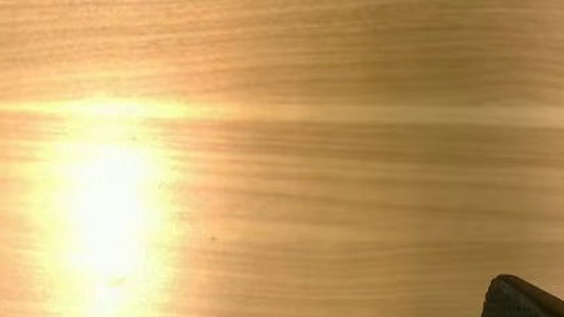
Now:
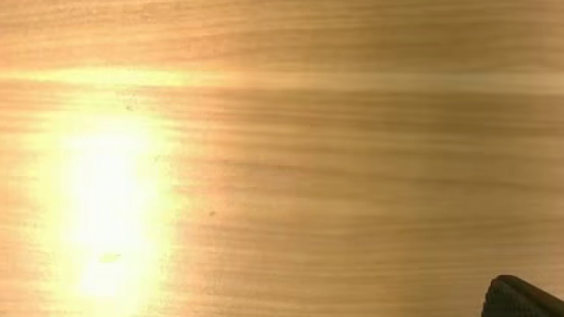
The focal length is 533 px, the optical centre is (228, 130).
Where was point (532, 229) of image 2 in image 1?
[518, 255]
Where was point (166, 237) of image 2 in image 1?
[168, 262]
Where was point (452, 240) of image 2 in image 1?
[442, 265]
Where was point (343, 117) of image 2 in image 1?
[338, 147]
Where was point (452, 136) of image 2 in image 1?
[442, 166]
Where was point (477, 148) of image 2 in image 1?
[466, 177]
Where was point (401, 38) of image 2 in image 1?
[394, 73]
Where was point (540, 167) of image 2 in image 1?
[526, 195]
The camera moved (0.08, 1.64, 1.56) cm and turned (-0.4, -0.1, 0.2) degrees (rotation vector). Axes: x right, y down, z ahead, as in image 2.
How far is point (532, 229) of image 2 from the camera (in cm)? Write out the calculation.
Same point in image 1: (518, 255)
Lens distortion: small
Without the rotation = (518, 255) rotated by (0.4, 0.1, -0.2) degrees = (519, 250)
Shift in y = 250 - 229 = 21 px
Pixels from centre = 250 - 130 = 120 px
Depth = (focal length × move down - pixels from centre × move ahead) / shift = (533 × 1.64 - 120 × 1.56) / 21 = (874.12 - 187.2) / 21 = 686.92 / 21 = 32.7 cm
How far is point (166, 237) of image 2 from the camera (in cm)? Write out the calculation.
Same point in image 1: (168, 262)
Lens distortion: small
Without the rotation = (168, 262) rotated by (0.4, 0.1, -0.2) degrees = (169, 258)
Shift in y = 258 - 237 = 21 px
Pixels from centre = 258 - 130 = 128 px
Depth = (focal length × move down - pixels from centre × move ahead) / shift = (533 × 1.64 - 128 × 1.56) / 21 = (874.12 - 199.68) / 21 = 674.44 / 21 = 32.1 cm
